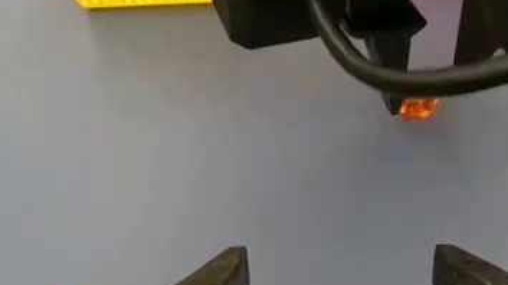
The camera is 20.4 cm above the table.
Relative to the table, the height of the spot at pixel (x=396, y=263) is 0.0 cm.
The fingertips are 9.9 cm off the table.
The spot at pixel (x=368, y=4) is 9.3 cm above the table.
